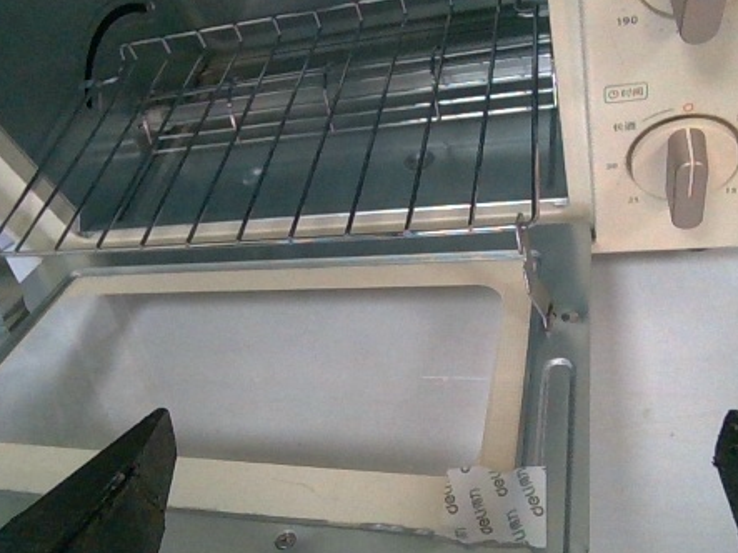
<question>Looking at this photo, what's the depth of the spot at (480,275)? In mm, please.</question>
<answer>283 millimeters</answer>
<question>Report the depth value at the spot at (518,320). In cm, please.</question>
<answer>26.4 centimeters</answer>
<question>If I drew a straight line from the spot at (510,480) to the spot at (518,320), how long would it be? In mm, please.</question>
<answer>72 millimeters</answer>
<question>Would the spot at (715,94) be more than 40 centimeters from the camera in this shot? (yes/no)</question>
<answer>No</answer>
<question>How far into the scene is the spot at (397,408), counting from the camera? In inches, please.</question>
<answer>11.4 inches</answer>
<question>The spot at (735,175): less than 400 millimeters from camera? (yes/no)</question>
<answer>Yes</answer>
